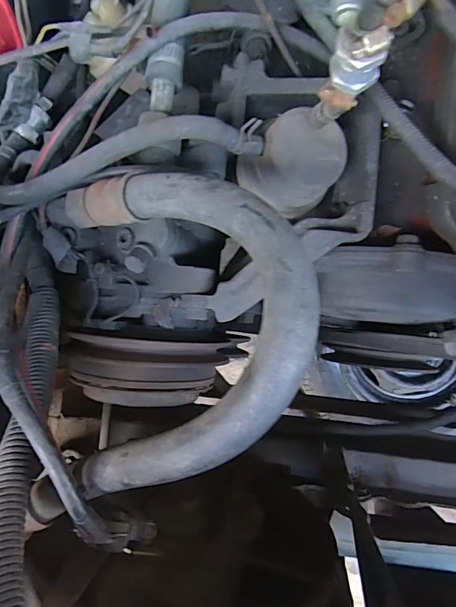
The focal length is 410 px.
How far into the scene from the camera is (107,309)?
300mm

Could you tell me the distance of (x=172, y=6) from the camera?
10.03 inches

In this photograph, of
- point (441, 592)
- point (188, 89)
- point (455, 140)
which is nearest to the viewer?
point (455, 140)

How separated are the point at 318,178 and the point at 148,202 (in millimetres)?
108

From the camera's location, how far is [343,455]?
48.5 centimetres

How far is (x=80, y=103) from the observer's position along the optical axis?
0.263 m

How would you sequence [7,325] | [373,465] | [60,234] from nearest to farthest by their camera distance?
[7,325]
[60,234]
[373,465]

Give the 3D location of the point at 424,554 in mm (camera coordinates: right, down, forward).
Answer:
(239, 306, 505)

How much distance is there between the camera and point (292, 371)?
15.9 centimetres

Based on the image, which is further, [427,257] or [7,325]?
[427,257]

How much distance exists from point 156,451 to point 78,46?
0.229 meters

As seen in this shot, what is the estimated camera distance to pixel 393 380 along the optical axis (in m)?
0.981

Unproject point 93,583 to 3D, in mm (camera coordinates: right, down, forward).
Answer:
(-76, 158, 234)

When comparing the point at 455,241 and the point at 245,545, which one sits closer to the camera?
the point at 455,241

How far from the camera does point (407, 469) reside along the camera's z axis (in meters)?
0.478

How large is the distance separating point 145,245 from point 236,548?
8.71 inches

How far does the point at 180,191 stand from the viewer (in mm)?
200

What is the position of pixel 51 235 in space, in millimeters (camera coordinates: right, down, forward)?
(-117, -45, 275)

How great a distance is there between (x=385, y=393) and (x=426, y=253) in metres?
0.833

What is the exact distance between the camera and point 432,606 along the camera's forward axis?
0.538 m

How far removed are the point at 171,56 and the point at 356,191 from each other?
14.8 centimetres

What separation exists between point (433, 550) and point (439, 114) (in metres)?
0.501

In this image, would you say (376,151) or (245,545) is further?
(245,545)
